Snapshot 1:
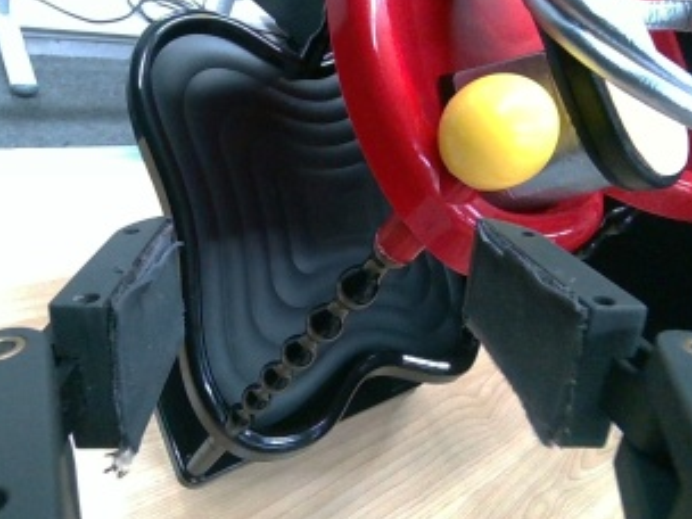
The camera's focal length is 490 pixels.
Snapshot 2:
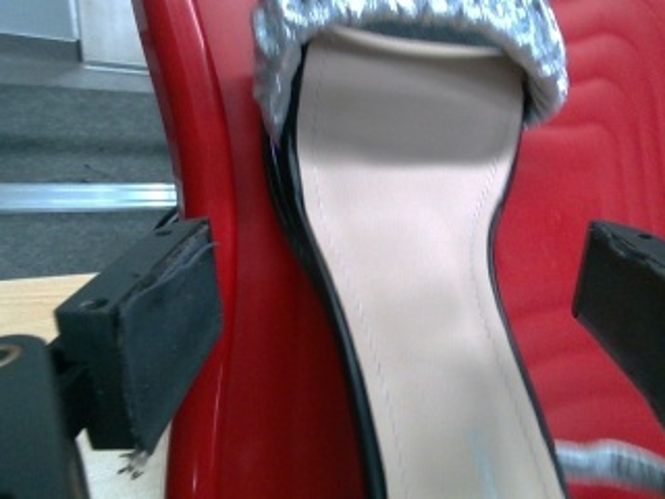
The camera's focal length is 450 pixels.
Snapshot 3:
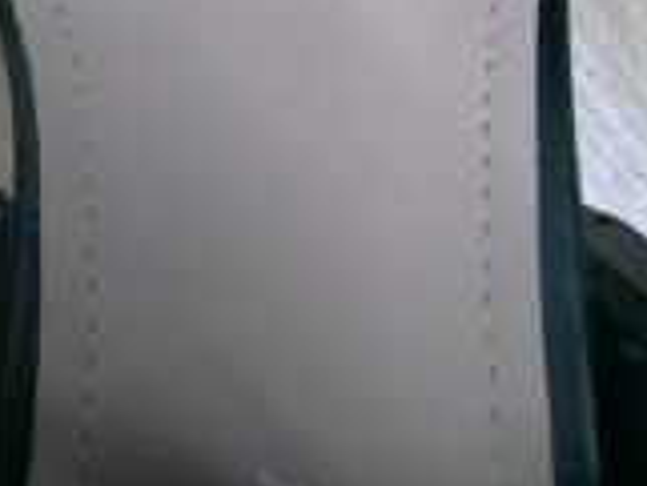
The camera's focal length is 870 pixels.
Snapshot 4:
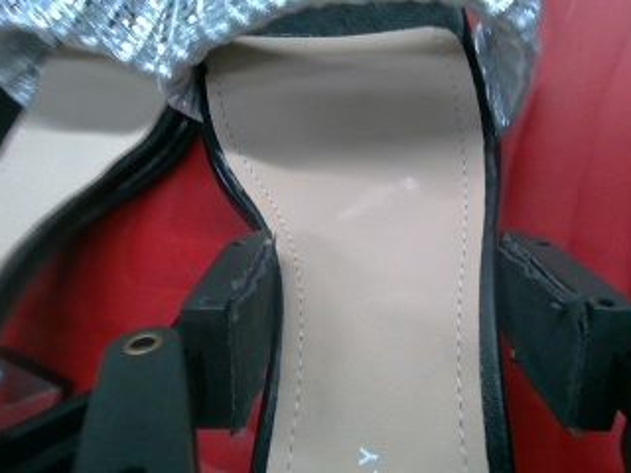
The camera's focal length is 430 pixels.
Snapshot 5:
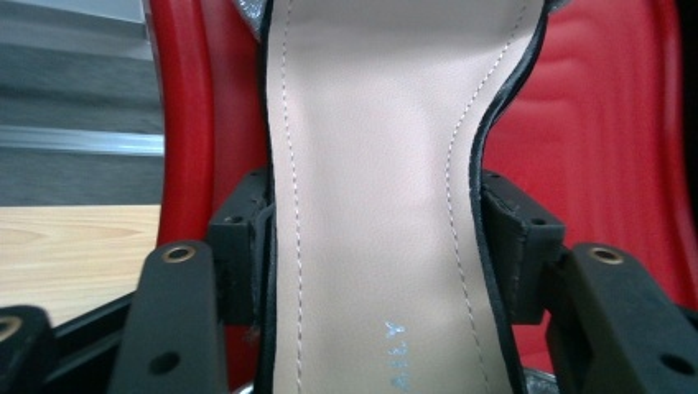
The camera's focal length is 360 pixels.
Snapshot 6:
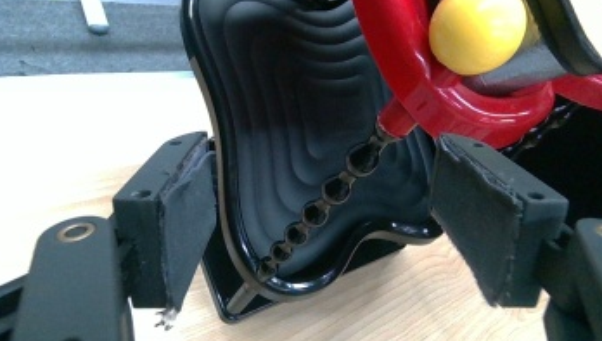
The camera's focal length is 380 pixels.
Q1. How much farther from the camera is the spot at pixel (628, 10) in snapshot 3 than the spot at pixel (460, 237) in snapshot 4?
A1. 0.029 m

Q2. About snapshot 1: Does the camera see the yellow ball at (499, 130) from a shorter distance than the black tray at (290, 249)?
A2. yes

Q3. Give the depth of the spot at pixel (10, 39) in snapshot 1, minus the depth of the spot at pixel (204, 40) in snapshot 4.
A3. 1.236 m

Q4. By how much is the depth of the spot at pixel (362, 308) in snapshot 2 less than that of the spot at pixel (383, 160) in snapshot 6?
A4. 0.316 m

